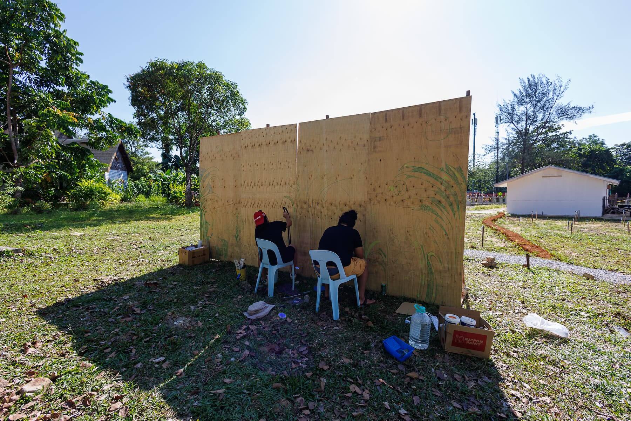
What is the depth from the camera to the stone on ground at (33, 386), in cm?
255.9
